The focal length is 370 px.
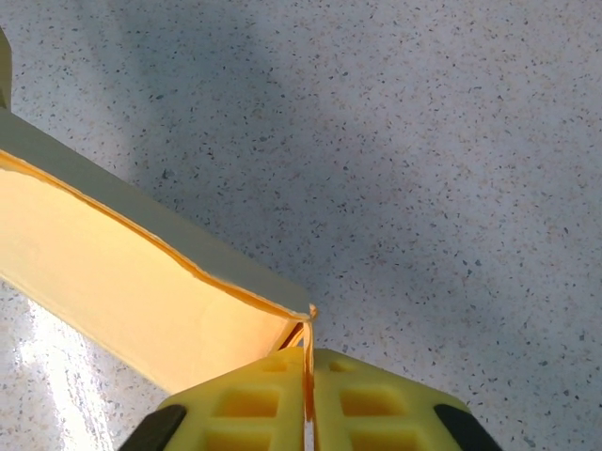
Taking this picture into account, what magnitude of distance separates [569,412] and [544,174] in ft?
0.518

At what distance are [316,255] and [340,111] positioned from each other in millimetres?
111

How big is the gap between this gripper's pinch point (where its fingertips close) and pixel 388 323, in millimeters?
152

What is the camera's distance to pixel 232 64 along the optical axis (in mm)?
284

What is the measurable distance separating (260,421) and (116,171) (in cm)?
24.4

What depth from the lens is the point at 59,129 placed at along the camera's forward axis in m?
0.264

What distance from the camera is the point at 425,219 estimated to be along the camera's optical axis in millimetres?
253

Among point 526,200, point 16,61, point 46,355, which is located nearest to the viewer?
point 46,355

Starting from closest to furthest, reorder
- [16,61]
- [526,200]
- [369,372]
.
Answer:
[369,372], [526,200], [16,61]

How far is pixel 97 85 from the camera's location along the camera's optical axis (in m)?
0.275

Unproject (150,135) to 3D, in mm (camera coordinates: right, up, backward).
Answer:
(-110, 68, -265)

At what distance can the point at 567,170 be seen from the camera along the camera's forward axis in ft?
0.875

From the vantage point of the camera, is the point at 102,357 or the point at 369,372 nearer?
the point at 369,372

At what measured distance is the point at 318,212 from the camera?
0.252 meters

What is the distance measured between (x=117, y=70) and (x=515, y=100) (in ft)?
1.010

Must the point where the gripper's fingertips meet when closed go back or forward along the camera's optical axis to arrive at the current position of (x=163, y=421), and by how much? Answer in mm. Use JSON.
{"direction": "back", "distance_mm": 34}

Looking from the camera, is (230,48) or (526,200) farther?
(230,48)

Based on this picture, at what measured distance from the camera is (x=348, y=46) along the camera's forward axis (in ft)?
0.956

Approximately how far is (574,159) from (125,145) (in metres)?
0.328

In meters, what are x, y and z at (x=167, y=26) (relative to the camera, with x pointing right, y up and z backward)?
(-0.108, 0.163, -0.292)

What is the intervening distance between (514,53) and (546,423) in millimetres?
272

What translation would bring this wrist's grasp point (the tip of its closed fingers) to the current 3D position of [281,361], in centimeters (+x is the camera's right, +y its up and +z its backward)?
(-0.6, 0.5, 1.1)

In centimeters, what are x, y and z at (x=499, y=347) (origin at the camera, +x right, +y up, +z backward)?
(12.5, -7.5, -23.1)

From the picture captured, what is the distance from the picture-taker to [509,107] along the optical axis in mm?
280

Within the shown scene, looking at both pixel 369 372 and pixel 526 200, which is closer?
pixel 369 372

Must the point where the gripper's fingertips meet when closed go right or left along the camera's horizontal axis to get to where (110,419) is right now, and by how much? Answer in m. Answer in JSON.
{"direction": "left", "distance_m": 0.114}

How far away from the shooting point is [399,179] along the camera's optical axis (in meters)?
0.261
